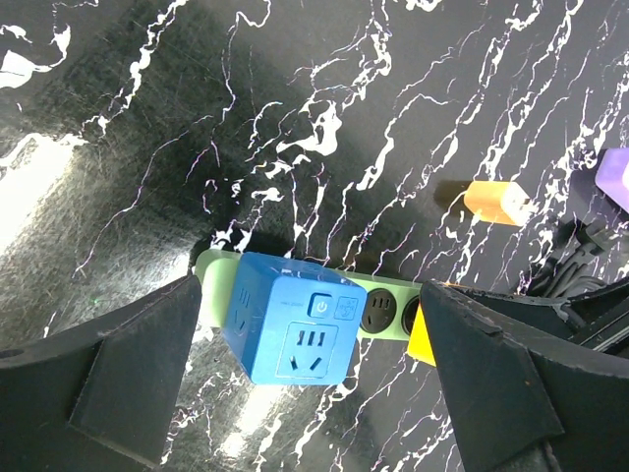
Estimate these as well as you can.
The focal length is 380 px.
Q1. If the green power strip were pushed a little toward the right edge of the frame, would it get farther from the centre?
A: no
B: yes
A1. A

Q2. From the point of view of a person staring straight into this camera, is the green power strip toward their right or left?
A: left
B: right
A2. B

